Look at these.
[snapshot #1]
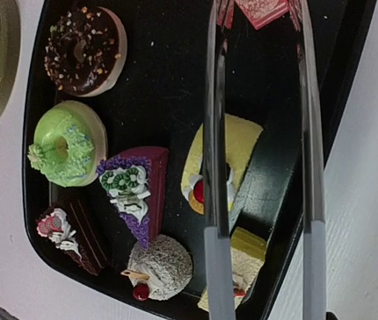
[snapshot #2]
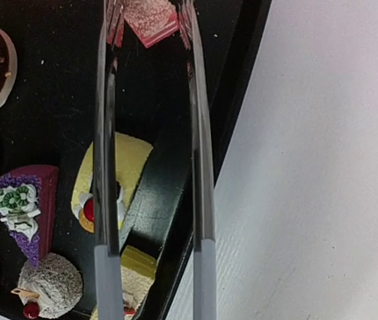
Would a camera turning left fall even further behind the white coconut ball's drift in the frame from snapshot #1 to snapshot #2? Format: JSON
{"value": "no"}
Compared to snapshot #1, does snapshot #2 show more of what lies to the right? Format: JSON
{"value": "yes"}
